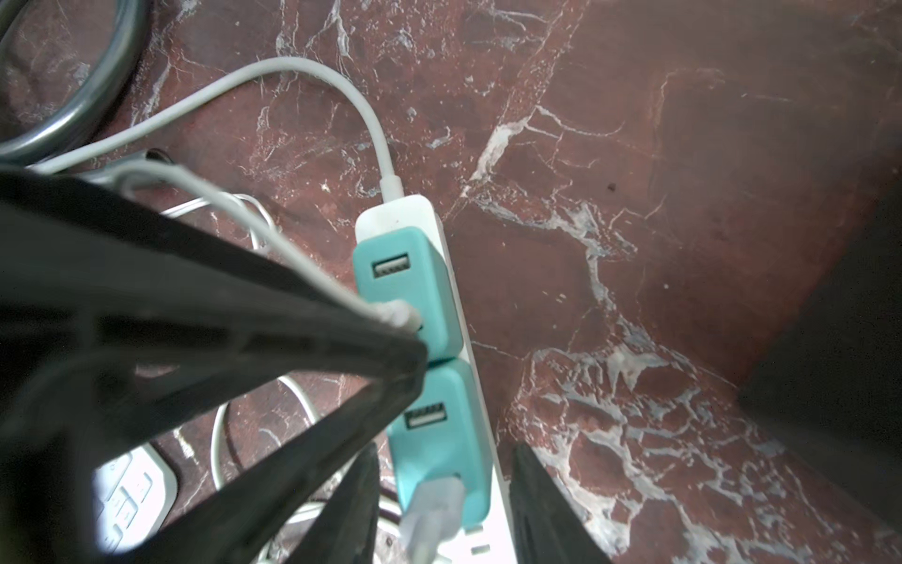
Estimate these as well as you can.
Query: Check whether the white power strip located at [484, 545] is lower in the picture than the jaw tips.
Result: yes
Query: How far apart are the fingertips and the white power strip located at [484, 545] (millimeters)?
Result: 57 mm
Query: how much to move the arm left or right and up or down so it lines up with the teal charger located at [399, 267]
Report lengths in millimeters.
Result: 14 mm left, 46 mm up
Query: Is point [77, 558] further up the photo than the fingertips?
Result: no
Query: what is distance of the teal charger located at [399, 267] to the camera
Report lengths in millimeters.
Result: 100 mm
